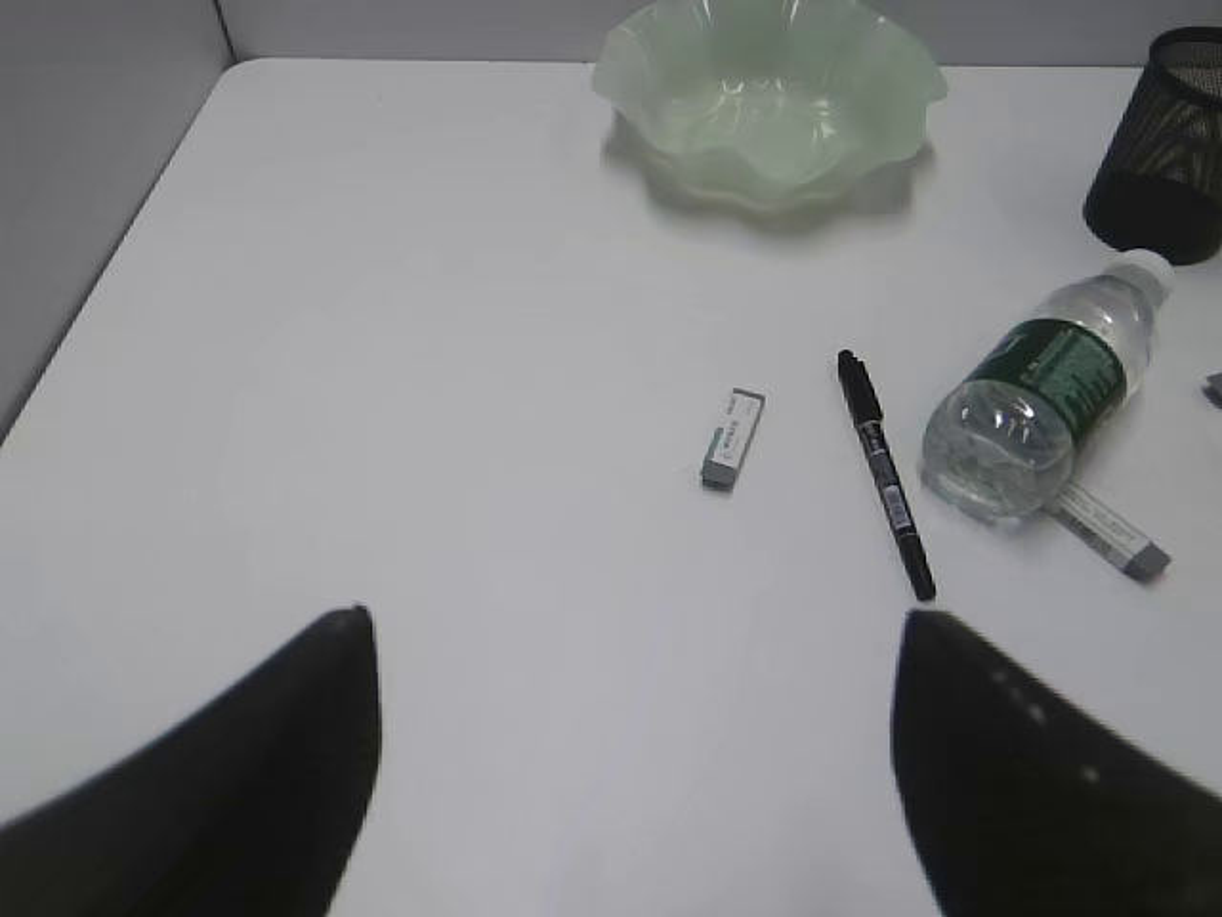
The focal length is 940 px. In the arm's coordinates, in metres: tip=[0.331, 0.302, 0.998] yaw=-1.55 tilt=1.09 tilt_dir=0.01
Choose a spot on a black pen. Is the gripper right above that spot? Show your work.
Black pen: at (860, 392)
Going straight down, the gripper lands: below the picture
Error right in the picture ≈ 0.120 m
Error up in the picture ≈ 0.259 m
Picture right, in the arm's axes = (cos(yaw), sin(yaw)) = (cos(-1.55), sin(-1.55)) = (0.021, -1.000)
Picture up, in the arm's axes = (-sin(yaw), cos(yaw)) = (1.000, 0.021)
Move = error right · picture right + error up · picture up = 0.120 · (0.021, -1.000) + 0.259 · (1.000, 0.021) = (0.262, -0.115) m
New position = tip + move = (0.331, 0.302) + (0.262, -0.115) = (0.593, 0.187) m
Distance to move = √(0.262² + (-0.115)²) = 0.286 m
Lined up (within 0.02 m)? 0.286 ≥ 0.02, so no
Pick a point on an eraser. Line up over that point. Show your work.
Eraser: at (739, 419)
Going straight down, the gripper lands: below the picture
Error right in the picture ≈ 0.061 m
Error up in the picture ≈ 0.241 m
Picture right, in the arm's axes = (cos(yaw), sin(yaw)) = (cos(-1.55), sin(-1.55)) = (0.021, -1.000)
Picture up, in the arm's axes = (-sin(yaw), cos(yaw)) = (1.000, 0.021)
Move = error right · picture right + error up · picture up = 0.061 · (0.021, -1.000) + 0.241 · (1.000, 0.021) = (0.242, -0.056) m
New position = tip + move = (0.331, 0.302) + (0.242, -0.056) = (0.573, 0.246) m
Distance to move = √(0.242² + (-0.056)²) = 0.248 m
Already lined up (within 0.02 m)? 0.248 ≥ 0.02, so no
